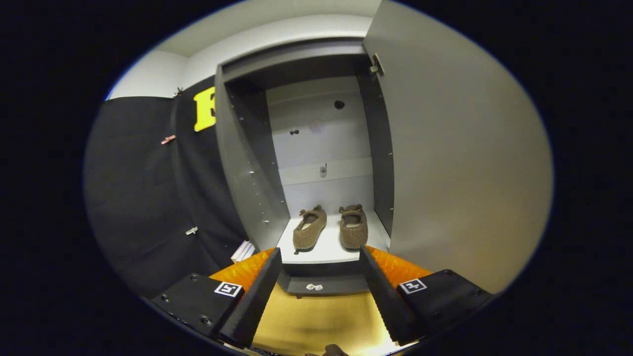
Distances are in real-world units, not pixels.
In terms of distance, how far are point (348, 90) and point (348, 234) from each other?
1.791ft

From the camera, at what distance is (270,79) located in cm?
36.4

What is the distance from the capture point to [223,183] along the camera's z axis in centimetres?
74.5

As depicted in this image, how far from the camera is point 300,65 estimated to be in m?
0.293

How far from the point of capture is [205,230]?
2.693 ft

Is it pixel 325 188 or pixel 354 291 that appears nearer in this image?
pixel 354 291

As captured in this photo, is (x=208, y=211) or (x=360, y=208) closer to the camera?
(x=360, y=208)

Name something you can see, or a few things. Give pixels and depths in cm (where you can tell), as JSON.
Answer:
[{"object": "door", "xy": [459, 149]}, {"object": "slippers", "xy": [354, 235], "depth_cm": 40.4}, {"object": "open cabinet", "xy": [316, 163], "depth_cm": 58.7}]

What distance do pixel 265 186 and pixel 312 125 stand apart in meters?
0.291

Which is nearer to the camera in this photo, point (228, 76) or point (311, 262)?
point (228, 76)

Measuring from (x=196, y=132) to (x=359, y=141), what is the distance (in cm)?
83.5

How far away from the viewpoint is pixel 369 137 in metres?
0.539

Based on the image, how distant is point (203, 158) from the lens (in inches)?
27.42

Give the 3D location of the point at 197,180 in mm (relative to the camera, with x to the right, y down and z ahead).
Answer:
(-699, -28, 727)

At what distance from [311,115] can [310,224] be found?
43.0cm

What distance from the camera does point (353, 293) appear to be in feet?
1.618

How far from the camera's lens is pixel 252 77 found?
29.5cm

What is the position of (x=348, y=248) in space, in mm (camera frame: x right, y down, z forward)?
(75, 202, 414)
